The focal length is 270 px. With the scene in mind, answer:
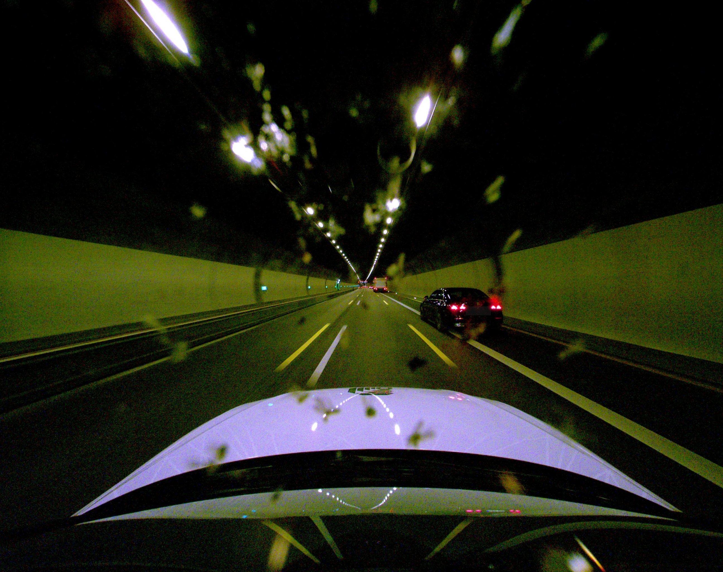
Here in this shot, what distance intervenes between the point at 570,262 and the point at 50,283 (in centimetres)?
1683

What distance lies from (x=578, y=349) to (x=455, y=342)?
269cm

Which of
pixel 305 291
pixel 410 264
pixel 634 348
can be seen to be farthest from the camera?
pixel 305 291

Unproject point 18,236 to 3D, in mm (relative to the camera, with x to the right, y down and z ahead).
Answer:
(-9766, -1337, 7590)

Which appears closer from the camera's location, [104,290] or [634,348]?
[634,348]

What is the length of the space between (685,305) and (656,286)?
2.35 feet

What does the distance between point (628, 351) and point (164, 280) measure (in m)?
17.3

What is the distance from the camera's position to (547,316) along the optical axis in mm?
10085

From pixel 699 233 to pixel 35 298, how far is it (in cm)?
1694

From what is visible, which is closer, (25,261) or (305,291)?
(25,261)

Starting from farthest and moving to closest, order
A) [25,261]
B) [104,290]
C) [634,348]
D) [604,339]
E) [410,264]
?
1. [410,264]
2. [104,290]
3. [25,261]
4. [604,339]
5. [634,348]

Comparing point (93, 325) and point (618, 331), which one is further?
point (93, 325)

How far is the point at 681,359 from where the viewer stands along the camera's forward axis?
5.23 metres

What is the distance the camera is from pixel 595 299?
8116 mm

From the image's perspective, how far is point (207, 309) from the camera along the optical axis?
16413 millimetres

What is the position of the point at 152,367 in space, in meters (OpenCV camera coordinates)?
(-4.23, 1.62, 5.35)

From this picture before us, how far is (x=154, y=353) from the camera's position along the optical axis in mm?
5778

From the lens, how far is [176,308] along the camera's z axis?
13.8m

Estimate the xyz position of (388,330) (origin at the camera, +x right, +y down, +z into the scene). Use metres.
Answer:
(0.75, 1.55, 9.28)

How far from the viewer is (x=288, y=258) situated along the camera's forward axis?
30012mm

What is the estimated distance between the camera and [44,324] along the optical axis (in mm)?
8175

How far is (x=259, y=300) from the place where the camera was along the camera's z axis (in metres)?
24.3

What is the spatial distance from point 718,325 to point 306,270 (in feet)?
131
